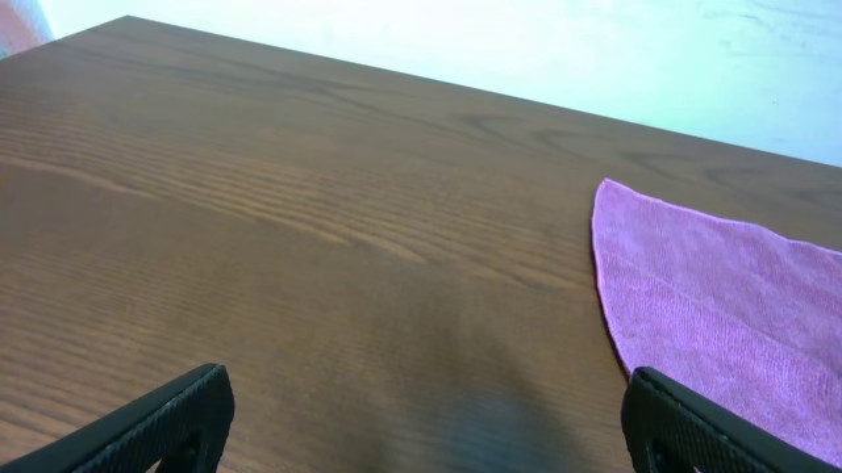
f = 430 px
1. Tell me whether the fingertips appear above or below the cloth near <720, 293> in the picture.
below
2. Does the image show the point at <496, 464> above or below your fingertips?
below
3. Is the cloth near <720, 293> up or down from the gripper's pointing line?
down
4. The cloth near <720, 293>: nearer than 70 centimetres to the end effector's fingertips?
yes
